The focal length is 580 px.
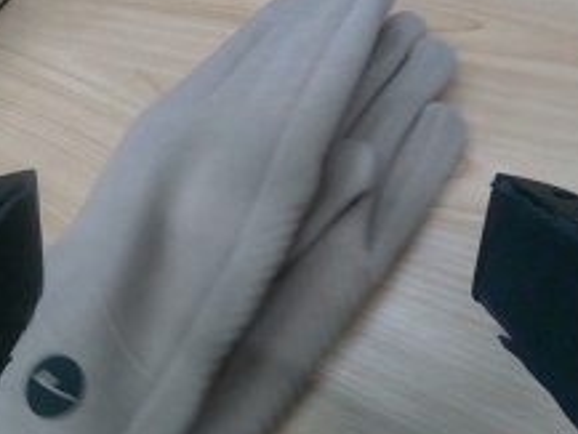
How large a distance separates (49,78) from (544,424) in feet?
0.747

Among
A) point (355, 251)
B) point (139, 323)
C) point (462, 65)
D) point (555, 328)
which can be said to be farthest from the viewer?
point (462, 65)

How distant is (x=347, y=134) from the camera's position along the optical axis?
18.0 cm

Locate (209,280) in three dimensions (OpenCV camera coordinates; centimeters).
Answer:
(-2.2, 1.7, 15.4)

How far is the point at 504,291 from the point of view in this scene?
0.098 metres

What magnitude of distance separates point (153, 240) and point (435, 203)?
3.38 inches

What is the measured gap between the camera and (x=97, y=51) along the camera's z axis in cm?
25.5

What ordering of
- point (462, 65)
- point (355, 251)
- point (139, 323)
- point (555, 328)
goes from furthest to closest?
point (462, 65)
point (355, 251)
point (139, 323)
point (555, 328)

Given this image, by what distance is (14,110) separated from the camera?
0.798ft

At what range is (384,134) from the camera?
182mm

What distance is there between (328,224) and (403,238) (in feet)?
0.079

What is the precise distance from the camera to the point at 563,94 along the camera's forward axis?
0.647 ft

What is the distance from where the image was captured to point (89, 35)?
0.263 m

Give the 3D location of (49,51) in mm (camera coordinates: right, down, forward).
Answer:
(-116, -80, 262)

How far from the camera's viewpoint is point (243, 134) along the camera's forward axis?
170 millimetres

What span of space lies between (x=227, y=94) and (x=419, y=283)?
80 millimetres

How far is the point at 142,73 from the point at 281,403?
0.497ft

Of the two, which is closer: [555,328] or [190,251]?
[555,328]

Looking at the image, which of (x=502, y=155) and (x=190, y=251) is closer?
(x=190, y=251)

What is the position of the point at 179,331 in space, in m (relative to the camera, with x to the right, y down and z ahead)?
(-0.028, 0.030, 0.149)

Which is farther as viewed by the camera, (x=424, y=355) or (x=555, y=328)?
(x=424, y=355)

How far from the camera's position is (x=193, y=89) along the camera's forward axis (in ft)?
0.629

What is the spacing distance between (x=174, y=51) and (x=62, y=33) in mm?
68
